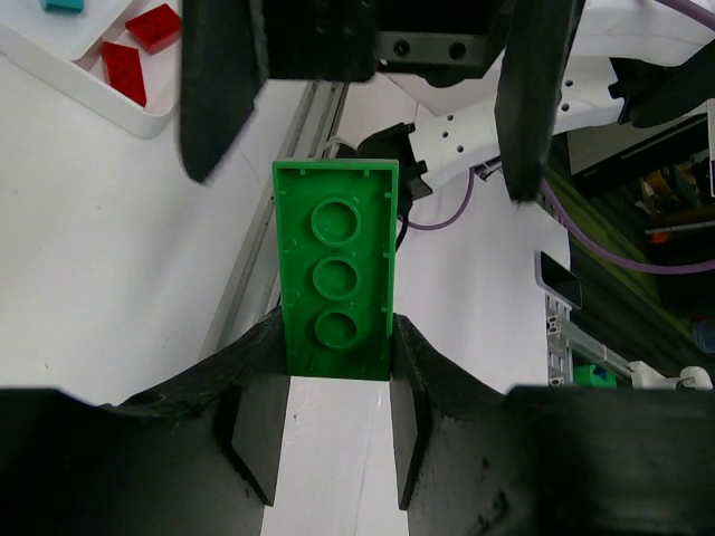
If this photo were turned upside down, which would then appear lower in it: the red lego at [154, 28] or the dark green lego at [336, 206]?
The red lego.
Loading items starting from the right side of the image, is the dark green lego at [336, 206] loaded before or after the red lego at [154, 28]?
Before.
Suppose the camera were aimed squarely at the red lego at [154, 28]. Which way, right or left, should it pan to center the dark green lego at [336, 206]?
Right.
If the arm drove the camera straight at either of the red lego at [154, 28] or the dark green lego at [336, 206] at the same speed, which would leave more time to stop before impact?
The red lego.
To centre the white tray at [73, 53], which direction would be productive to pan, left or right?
Left.
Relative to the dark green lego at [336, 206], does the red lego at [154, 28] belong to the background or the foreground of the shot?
The background.
